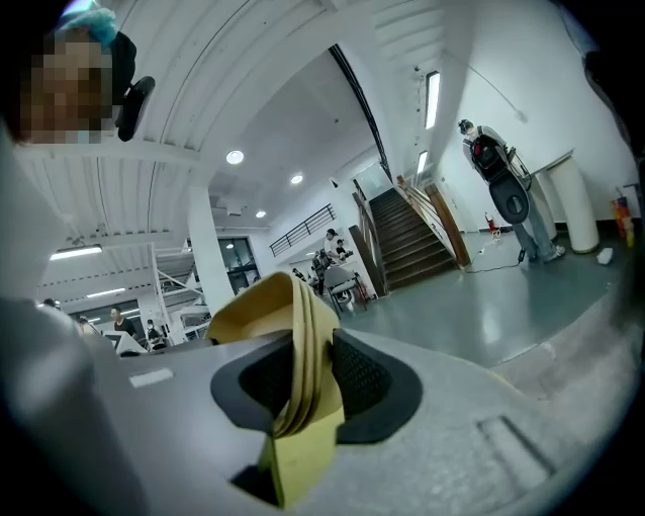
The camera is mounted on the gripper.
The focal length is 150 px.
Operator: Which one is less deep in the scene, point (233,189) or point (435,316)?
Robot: point (435,316)
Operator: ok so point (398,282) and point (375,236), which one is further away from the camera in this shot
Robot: point (375,236)
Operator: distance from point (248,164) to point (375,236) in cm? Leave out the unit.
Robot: 523
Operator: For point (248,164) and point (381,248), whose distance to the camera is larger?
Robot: point (248,164)
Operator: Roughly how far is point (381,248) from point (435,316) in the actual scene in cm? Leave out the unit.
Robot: 234
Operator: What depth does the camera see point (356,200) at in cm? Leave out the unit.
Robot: 436
